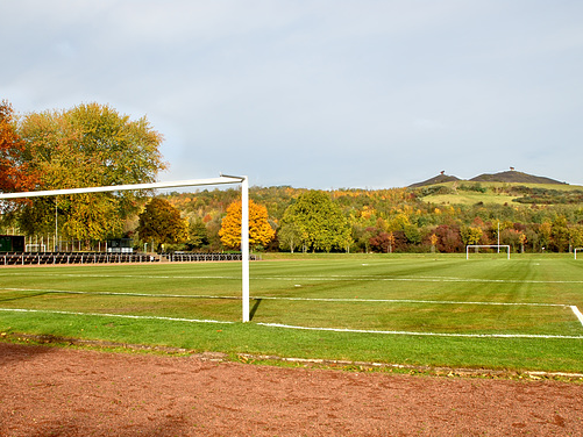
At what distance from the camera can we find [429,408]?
4.39m

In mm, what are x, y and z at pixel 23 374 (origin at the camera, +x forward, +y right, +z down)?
(5590, -3012, 1761)

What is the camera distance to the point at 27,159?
42.9m

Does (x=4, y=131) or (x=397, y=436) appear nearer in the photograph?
(x=397, y=436)

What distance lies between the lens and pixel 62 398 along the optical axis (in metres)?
4.71

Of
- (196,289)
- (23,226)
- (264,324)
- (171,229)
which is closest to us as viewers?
(264,324)

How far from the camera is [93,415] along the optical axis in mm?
4217

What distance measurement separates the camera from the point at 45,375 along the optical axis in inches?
218

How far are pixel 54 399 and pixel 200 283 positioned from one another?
1422cm

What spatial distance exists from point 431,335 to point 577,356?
1.99 meters

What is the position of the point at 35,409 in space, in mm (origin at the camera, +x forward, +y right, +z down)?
(4369, -2251, 1683)

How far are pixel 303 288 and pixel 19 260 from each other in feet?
97.8

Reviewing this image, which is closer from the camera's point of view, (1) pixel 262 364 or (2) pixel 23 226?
(1) pixel 262 364

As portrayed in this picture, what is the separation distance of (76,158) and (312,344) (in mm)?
41683

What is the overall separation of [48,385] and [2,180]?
3688cm

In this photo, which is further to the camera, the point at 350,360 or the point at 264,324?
the point at 264,324

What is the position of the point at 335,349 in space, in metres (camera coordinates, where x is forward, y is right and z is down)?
(6.61, 0.58, 1.73)

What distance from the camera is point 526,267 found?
31978 mm

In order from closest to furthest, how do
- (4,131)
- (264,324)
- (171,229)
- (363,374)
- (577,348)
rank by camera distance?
(363,374), (577,348), (264,324), (4,131), (171,229)

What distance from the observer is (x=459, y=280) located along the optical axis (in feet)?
64.8

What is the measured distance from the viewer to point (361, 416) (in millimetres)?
4191

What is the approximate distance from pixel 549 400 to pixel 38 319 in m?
8.36

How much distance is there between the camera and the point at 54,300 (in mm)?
12517
